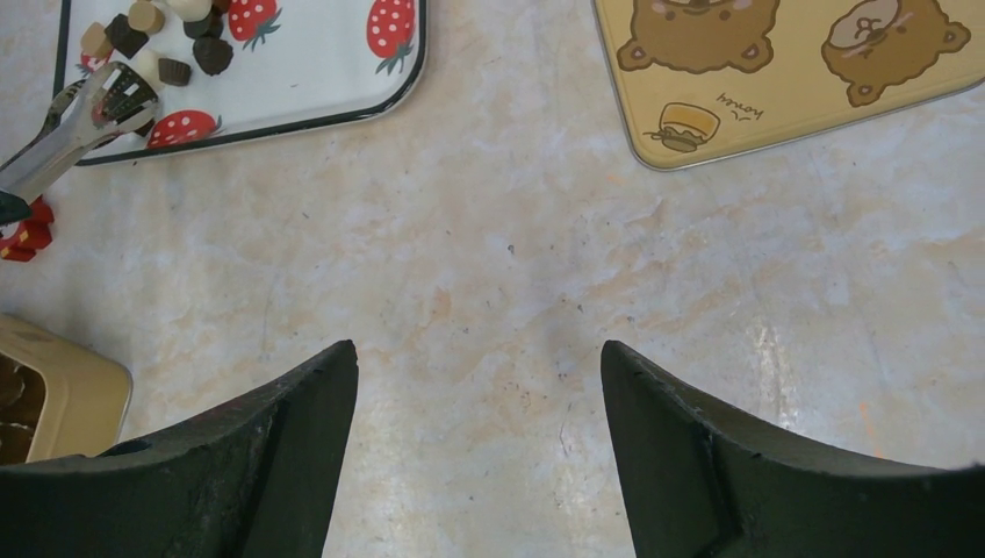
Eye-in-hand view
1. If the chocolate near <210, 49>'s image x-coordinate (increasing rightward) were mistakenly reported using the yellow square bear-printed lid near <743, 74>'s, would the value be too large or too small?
Too large.
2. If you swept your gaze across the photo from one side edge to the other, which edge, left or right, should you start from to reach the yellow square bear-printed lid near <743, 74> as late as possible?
Left.
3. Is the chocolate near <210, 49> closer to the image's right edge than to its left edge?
No.
